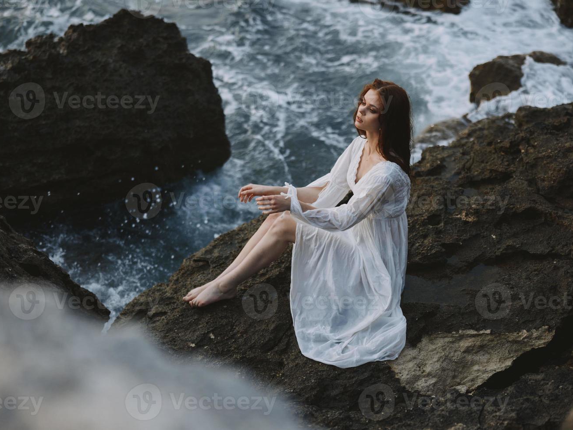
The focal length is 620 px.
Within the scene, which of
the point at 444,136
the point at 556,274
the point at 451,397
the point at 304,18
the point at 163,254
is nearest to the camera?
the point at 451,397

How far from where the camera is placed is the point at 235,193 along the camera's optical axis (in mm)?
7496

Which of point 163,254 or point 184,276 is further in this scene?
point 163,254

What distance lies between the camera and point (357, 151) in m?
4.15

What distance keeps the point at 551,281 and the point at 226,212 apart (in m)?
4.05

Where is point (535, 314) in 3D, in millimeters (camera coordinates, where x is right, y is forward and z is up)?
(1590, 3910, -636)

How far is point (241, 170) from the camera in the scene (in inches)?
312

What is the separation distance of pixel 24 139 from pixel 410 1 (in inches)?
344

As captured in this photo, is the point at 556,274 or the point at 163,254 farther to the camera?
the point at 163,254

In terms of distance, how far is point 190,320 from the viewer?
4.16 m

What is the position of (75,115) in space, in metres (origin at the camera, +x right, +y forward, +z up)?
(-2.13, 6.22, 1.00)

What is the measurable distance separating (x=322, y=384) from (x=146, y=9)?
35.4 ft

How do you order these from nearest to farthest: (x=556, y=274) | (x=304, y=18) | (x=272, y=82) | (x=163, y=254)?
(x=556, y=274) < (x=163, y=254) < (x=272, y=82) < (x=304, y=18)

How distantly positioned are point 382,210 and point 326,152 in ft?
15.1

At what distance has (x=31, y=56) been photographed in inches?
244

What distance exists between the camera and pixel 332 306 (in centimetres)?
395

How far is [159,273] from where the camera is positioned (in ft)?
20.7

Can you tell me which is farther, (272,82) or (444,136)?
(272,82)

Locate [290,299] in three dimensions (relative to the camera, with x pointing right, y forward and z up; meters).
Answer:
(0.03, 3.99, -0.55)

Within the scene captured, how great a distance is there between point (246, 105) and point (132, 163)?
3.17m

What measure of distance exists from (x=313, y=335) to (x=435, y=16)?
9677 mm

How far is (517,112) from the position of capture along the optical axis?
5.80m

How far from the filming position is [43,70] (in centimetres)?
619
